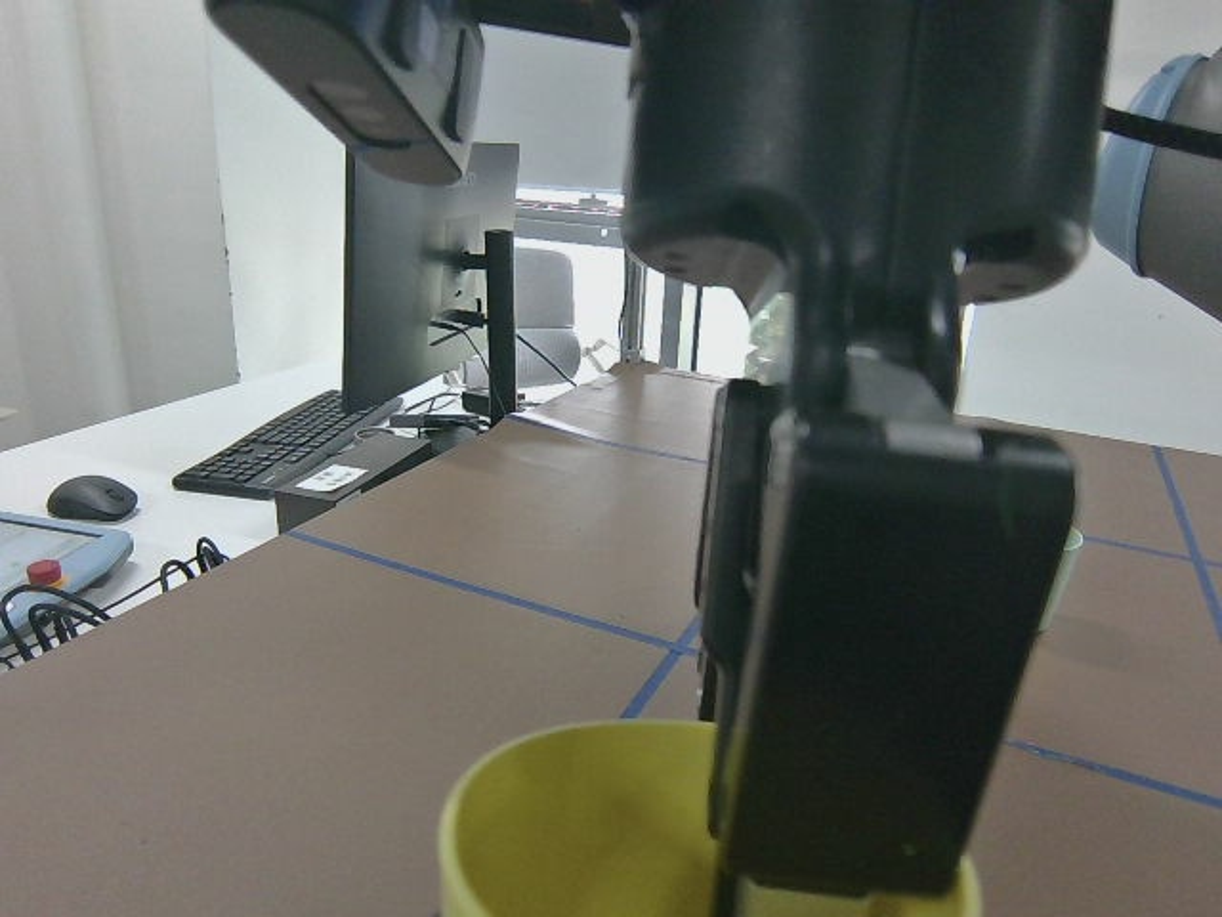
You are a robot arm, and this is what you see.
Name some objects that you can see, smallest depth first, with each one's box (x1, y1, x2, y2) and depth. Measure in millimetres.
- black computer mouse: [46, 476, 137, 522]; 988 mm
- black computer monitor: [342, 143, 519, 411]; 1037 mm
- black keyboard: [172, 390, 401, 499]; 1205 mm

